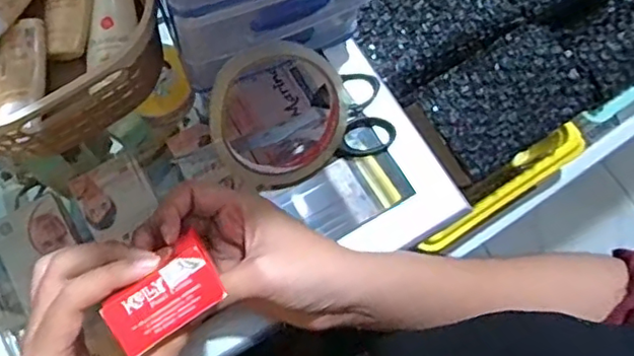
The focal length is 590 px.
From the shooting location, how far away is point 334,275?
0.343 meters

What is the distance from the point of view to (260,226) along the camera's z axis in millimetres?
346

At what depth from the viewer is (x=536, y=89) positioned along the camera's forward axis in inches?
20.43

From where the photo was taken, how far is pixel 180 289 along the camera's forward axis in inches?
11.58

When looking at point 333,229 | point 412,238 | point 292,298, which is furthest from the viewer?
point 333,229

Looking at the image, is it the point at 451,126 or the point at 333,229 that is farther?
the point at 333,229

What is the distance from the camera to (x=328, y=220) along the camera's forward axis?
0.577m

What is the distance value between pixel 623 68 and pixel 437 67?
0.646ft

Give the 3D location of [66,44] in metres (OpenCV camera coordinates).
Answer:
(-0.177, -0.094, 0.390)

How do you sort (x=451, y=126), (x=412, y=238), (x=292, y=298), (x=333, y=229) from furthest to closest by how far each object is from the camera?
(x=333, y=229), (x=451, y=126), (x=412, y=238), (x=292, y=298)

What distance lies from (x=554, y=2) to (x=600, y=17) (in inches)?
1.92

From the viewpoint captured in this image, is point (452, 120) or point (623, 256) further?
point (452, 120)

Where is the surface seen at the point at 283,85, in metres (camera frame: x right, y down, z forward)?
(-0.028, -0.075, 0.474)

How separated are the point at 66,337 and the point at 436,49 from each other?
381mm

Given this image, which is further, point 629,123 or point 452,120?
point 629,123

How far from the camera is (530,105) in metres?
0.518

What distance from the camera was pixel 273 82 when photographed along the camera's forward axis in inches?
18.61

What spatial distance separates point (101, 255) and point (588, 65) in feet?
1.593

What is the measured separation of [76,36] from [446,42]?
1.030 feet

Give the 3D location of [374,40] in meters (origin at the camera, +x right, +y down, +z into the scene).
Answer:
(0.049, -0.122, 0.517)

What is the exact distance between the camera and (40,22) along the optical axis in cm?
38.7

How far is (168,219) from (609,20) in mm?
478

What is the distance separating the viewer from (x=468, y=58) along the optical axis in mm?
521
